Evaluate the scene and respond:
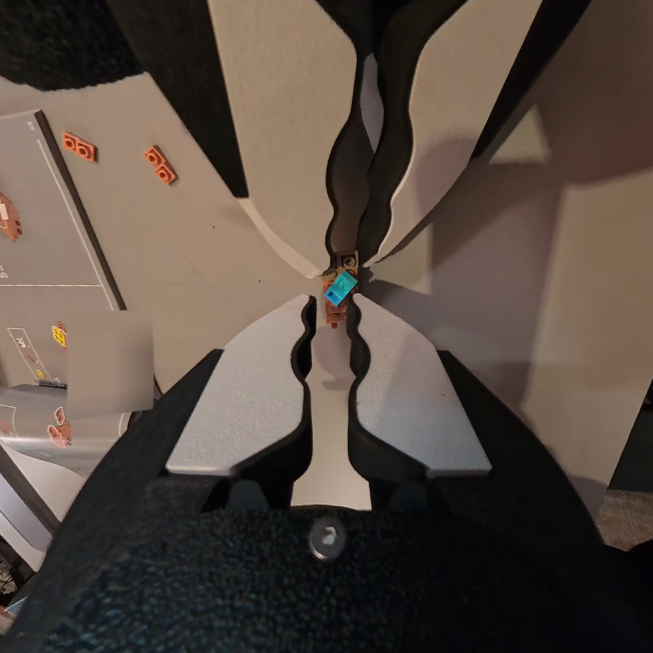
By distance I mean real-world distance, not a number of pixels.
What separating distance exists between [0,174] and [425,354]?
0.259 metres

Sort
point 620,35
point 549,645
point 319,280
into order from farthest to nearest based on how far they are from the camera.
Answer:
1. point 319,280
2. point 620,35
3. point 549,645

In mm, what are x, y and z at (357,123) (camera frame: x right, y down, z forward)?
(13, -84, 129)

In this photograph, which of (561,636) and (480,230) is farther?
(480,230)

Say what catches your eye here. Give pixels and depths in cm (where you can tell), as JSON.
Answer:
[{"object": "turquoise brick", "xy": [341, 287]}, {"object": "small brown brick assembly", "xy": [335, 314], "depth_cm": 15.0}, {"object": "grey instruction booklet", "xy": [20, 201], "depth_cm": 19.2}, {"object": "white table", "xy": [186, 233], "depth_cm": 17.5}]

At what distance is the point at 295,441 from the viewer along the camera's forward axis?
0.069 metres

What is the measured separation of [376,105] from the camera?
0.123 metres

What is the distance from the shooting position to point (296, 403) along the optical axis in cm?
7.7

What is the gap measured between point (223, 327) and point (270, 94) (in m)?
0.154

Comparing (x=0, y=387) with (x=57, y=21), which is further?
(x=0, y=387)

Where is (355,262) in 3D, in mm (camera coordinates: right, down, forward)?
(13, -27, 130)

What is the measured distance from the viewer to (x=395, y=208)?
0.322 feet

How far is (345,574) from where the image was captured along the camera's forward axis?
0.045 metres

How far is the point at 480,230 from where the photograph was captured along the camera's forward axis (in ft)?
0.440

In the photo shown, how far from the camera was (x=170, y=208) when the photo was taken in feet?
0.559

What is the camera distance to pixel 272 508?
193 millimetres

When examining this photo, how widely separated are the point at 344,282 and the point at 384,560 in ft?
0.338

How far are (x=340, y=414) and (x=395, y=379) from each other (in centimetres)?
12.9
